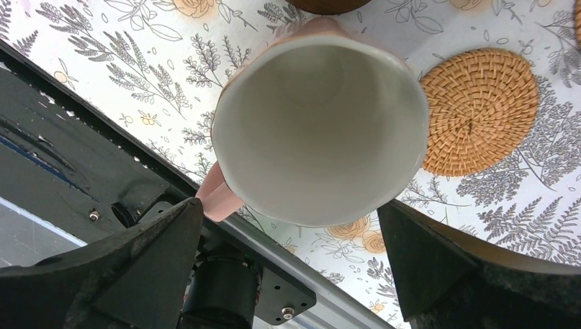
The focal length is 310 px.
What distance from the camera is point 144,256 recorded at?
92 millimetres

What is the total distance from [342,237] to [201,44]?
0.682 feet

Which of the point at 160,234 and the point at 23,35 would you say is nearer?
the point at 160,234

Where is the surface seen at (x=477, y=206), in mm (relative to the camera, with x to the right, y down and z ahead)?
(169, 38, 279)

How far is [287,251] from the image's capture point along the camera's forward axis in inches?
12.39

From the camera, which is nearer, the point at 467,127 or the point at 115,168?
the point at 467,127

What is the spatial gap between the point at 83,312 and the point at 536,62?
0.916ft

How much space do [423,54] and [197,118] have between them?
0.552 ft

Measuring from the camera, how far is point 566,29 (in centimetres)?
20.1

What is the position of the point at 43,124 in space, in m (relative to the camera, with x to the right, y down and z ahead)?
(-0.191, -0.031, 0.239)

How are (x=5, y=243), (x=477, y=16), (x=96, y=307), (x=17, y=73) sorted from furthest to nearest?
1. (x=5, y=243)
2. (x=17, y=73)
3. (x=477, y=16)
4. (x=96, y=307)

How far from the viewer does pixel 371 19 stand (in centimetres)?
20.0

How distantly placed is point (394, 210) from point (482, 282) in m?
0.06

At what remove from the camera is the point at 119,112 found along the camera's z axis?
0.23 meters

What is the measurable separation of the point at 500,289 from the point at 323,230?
236 mm

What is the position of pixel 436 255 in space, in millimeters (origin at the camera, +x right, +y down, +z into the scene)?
(42, 26, 90)

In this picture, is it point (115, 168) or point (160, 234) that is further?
point (115, 168)

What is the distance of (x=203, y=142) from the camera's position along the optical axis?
0.25 metres

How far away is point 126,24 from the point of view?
0.666ft

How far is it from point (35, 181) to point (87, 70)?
120mm

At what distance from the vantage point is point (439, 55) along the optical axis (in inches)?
8.32

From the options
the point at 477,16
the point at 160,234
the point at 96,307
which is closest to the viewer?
the point at 96,307

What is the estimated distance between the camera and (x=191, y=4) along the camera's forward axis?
0.20 m
